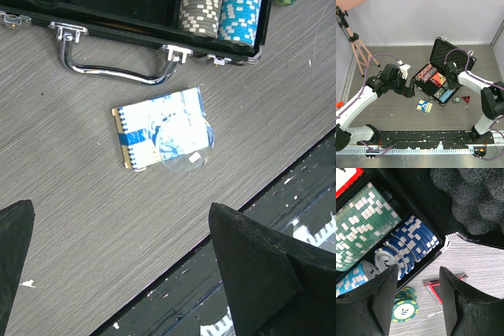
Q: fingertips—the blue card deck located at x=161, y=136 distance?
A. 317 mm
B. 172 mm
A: B
